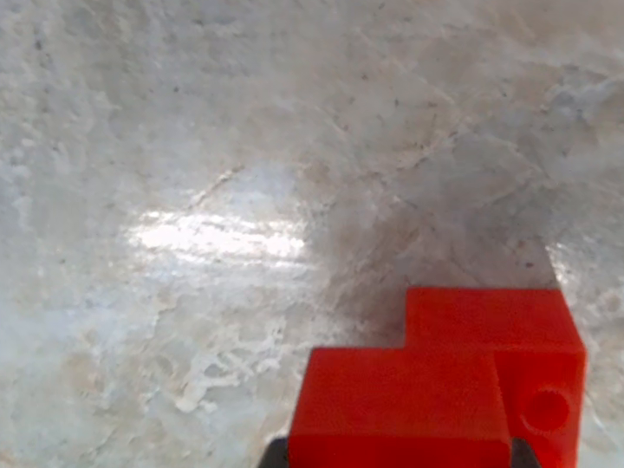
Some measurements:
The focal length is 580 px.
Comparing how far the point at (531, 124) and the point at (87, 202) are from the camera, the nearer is the point at (531, 124).
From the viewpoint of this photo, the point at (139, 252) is 12.7 cm away.
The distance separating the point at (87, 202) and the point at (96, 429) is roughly 5.2 cm.
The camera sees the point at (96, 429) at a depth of 14.9 cm.
